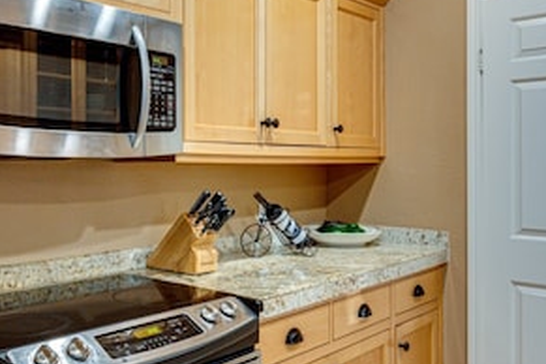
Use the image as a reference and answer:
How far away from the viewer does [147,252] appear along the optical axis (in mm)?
2272

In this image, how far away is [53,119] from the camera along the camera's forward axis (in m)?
1.59

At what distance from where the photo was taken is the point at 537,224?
9.30ft

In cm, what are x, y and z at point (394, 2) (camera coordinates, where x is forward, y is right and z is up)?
(321, 60, 91)

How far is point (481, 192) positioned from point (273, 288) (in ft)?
4.44

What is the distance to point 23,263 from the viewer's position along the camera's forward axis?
185 cm

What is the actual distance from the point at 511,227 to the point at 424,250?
37 centimetres

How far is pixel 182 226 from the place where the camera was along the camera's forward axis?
7.07 ft

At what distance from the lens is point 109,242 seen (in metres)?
2.15

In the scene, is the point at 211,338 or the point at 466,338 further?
the point at 466,338

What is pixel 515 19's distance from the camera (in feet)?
9.34

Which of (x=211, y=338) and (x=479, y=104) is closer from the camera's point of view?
(x=211, y=338)

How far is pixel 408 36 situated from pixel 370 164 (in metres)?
0.66

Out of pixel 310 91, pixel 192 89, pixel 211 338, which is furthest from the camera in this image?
pixel 310 91

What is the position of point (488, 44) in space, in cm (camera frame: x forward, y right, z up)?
(291, 94, 62)

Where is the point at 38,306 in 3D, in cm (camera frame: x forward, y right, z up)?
(160, -64, -34)

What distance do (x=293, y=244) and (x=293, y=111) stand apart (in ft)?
1.84

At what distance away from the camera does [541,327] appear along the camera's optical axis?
2.84m

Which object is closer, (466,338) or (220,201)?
(220,201)

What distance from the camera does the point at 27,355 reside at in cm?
122

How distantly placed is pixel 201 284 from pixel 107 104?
67 cm

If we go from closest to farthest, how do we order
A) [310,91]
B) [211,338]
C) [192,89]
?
[211,338] → [192,89] → [310,91]

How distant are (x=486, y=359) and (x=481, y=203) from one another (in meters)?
0.70
